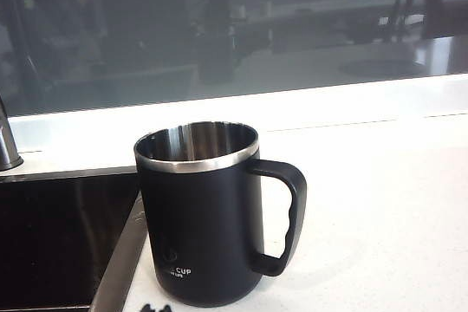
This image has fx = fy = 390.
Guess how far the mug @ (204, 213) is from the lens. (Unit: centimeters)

In this image, the depth of the mug @ (204, 213) is roughly 23.9 centimeters.

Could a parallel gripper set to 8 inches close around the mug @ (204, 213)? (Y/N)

Y

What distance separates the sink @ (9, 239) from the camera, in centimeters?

From where the picture was taken, the sink @ (9, 239) is about 53.0 centimeters away.

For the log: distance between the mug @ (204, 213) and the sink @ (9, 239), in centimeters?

Measured point to point, the mug @ (204, 213) and the sink @ (9, 239) are 39.2 centimeters apart.

